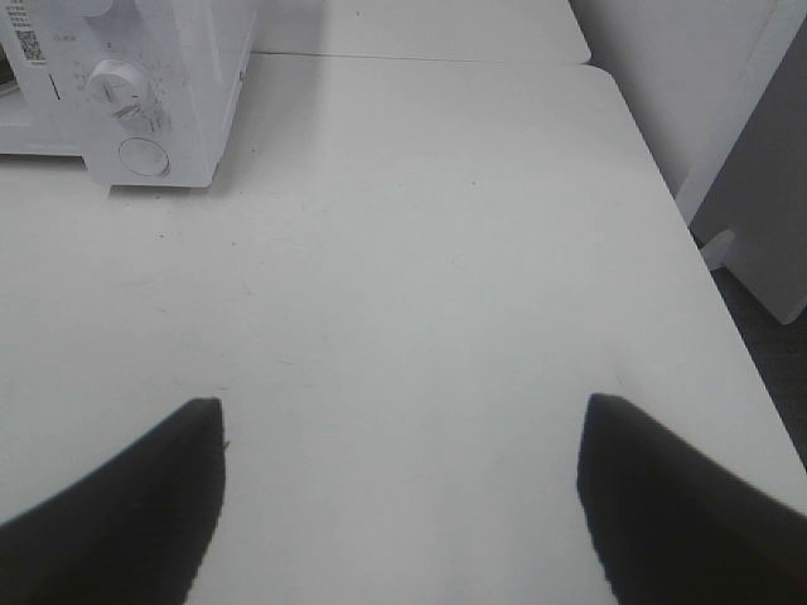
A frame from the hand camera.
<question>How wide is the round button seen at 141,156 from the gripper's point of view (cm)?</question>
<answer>about 3.5 centimetres</answer>
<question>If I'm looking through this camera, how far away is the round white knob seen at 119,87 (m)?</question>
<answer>about 0.428 metres</answer>
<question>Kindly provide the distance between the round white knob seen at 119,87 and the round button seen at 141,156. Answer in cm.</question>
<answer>about 7.3 centimetres</answer>
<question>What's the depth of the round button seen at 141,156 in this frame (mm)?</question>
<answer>about 491 millimetres</answer>
